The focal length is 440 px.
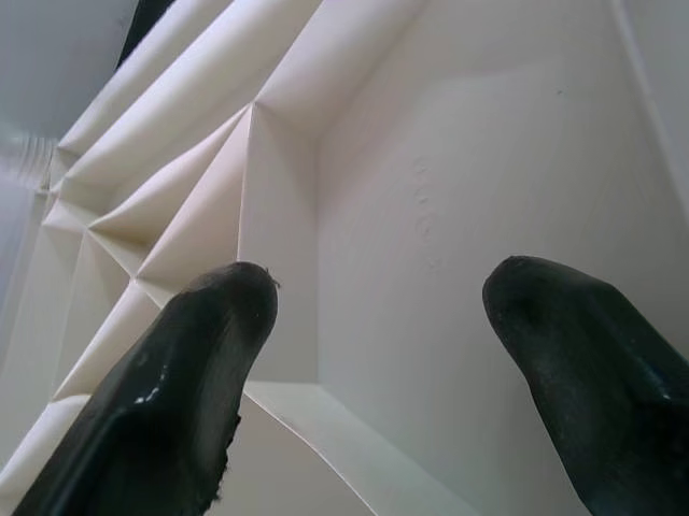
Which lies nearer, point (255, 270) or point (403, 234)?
point (255, 270)

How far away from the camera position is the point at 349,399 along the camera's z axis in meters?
0.168

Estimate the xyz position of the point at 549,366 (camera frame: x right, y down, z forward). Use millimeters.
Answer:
(36, 19, 77)

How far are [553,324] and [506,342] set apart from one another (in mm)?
21

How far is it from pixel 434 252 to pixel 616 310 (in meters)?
0.088

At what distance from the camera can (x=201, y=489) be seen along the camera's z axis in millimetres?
67

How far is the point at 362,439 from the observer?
150 mm

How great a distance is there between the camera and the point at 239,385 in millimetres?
87

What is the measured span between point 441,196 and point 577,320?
0.306 feet

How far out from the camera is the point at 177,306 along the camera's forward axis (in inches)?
2.86

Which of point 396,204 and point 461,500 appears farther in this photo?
point 396,204

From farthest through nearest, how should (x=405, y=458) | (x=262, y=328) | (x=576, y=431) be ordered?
(x=405, y=458)
(x=262, y=328)
(x=576, y=431)

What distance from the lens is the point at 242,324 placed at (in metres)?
0.082

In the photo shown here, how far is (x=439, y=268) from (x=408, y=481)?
0.066 metres

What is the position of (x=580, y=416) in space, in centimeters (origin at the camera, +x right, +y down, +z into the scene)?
(3.7, 2.5, 6.9)

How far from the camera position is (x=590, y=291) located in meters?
0.069

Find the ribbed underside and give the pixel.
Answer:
(322,161)

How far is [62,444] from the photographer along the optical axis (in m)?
0.058
